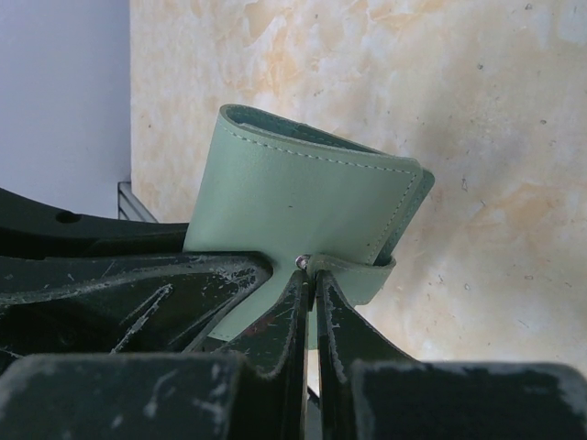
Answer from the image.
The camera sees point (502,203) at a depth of 157 millimetres.
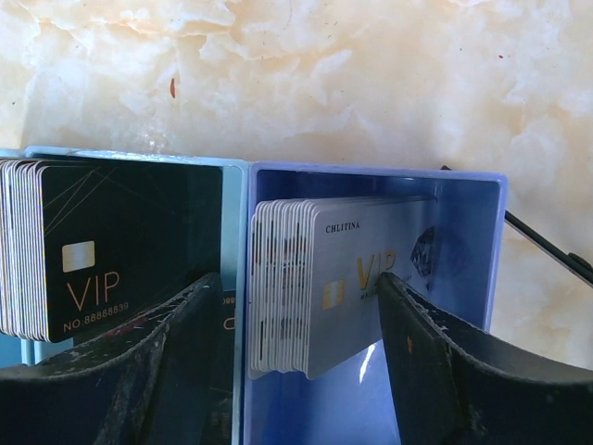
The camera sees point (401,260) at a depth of 153 millimetres.
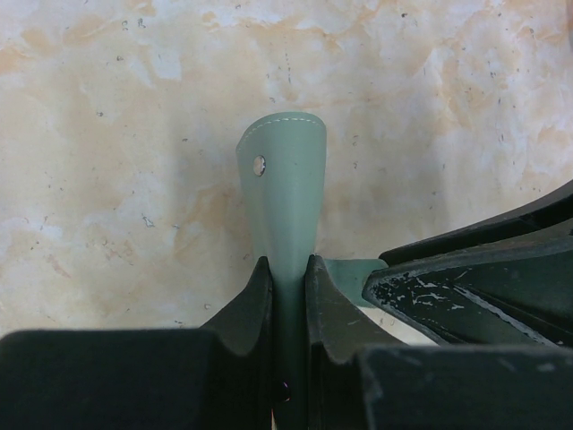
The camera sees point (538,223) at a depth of 144 millimetres.
